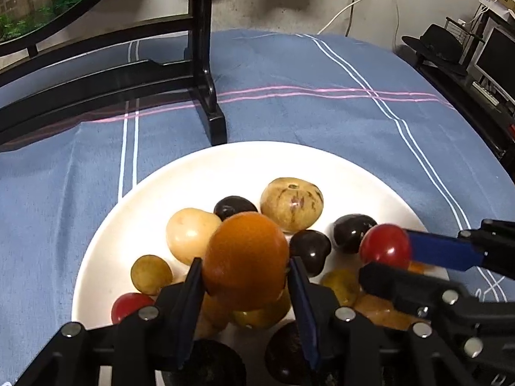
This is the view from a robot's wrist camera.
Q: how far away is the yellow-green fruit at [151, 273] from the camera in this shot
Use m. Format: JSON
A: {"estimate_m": 0.144}
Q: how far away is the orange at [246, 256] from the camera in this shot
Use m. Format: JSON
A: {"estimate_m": 0.098}
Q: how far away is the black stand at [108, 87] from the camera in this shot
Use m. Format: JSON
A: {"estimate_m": 0.234}
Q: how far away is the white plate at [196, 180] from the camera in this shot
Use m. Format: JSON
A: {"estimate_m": 0.194}
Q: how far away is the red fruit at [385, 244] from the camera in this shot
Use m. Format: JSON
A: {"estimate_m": 0.116}
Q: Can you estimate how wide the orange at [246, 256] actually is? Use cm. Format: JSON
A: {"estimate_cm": 3.4}
